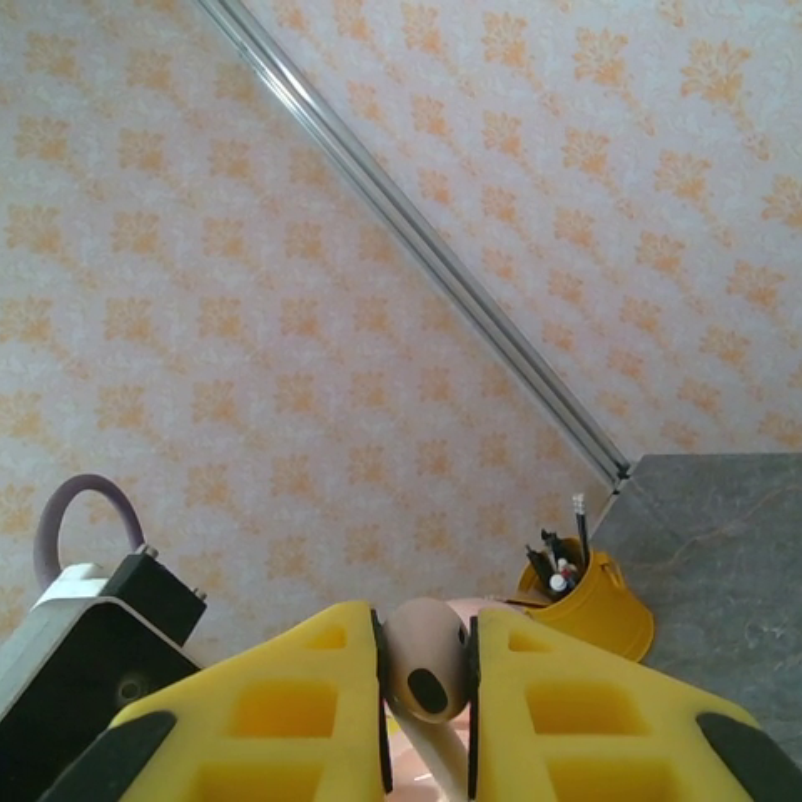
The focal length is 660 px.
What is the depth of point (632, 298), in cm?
71.5
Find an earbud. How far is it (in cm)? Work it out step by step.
Location: (425, 635)
Edge pixels: (425, 598), (425, 720)
Span in the image = 720 - 598 = 122 px
Physical span: about 1.6 cm
Depth = focal length * physical span / span in the image = 660 * 1.6 / 122 = 8.7 cm
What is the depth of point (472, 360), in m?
0.894
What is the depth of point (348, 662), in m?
0.074
